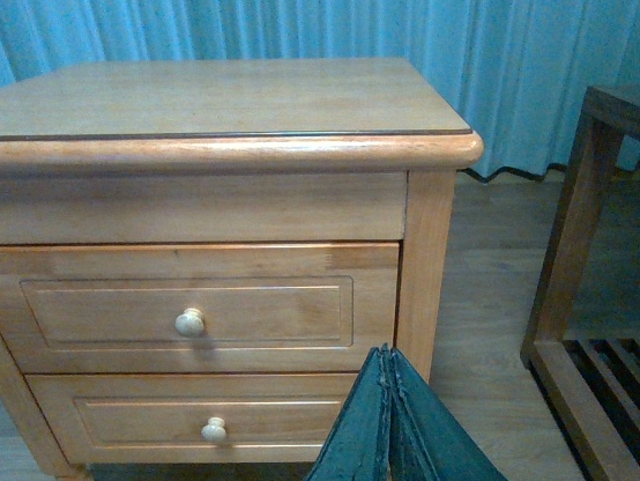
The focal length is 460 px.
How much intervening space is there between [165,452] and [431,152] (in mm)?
444

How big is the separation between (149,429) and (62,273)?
20.8 cm

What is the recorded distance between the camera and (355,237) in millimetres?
377

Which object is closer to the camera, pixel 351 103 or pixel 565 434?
pixel 351 103

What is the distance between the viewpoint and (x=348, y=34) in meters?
1.280

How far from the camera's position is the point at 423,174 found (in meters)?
0.343

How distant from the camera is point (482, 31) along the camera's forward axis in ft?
4.272

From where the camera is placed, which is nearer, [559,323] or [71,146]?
[71,146]

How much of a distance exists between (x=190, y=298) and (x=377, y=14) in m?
1.112

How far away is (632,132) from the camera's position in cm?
50.4

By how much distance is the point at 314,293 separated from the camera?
15.99 inches

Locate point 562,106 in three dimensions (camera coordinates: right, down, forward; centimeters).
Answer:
(75.7, -41.8, 141.8)

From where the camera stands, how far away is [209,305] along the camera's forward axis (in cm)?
41.4

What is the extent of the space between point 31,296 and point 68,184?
0.127m

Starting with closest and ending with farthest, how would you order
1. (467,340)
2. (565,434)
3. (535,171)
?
1. (565,434)
2. (467,340)
3. (535,171)

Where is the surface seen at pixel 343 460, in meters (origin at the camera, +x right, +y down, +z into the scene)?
(0.003, 0.032, 0.066)

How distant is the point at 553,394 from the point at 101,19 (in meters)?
1.344

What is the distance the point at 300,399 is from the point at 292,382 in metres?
0.027

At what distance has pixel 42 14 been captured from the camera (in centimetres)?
121.0

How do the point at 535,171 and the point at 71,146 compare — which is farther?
the point at 535,171

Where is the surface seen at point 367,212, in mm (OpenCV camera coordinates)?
(38, -22, 363)

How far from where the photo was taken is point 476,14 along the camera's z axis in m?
1.278

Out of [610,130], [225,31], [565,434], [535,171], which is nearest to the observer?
[610,130]
